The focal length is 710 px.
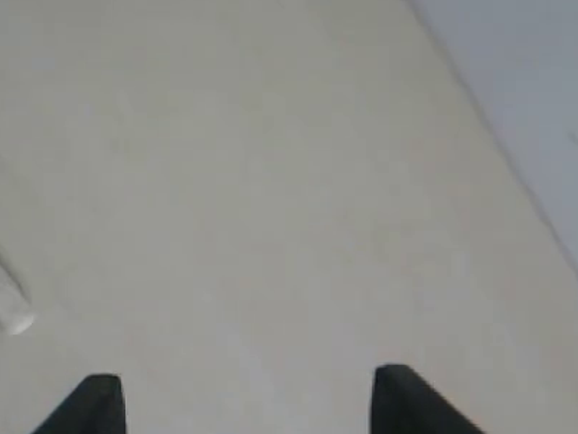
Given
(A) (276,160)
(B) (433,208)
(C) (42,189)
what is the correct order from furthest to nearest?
(B) (433,208)
(A) (276,160)
(C) (42,189)

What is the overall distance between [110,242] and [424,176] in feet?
0.52

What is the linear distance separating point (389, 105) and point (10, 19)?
6.95 inches

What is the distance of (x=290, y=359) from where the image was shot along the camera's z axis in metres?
0.32

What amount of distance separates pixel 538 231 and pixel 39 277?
0.829 feet

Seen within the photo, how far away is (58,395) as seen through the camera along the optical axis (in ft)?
0.90

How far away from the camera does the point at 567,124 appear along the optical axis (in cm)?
33.2

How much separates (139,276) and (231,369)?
2.28 inches

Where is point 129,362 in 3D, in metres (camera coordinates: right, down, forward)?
(-0.066, 0.060, 0.287)

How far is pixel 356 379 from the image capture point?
0.33 m

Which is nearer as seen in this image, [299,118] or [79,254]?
[79,254]

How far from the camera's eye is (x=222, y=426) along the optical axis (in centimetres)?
30.3

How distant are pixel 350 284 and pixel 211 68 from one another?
118mm

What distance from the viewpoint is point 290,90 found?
327 millimetres

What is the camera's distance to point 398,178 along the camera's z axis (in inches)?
13.75

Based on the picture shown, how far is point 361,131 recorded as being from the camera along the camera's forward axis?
0.34 meters

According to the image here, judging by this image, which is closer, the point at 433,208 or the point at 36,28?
the point at 36,28

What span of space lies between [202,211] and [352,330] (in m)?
0.09

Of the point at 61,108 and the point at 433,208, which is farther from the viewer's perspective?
the point at 433,208

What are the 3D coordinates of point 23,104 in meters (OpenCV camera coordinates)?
(-0.104, -0.044, 0.275)

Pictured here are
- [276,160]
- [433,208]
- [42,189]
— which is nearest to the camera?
[42,189]

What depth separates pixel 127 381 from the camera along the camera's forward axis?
28.7cm

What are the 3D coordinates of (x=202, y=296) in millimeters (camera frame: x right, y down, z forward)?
(-37, 34, 302)
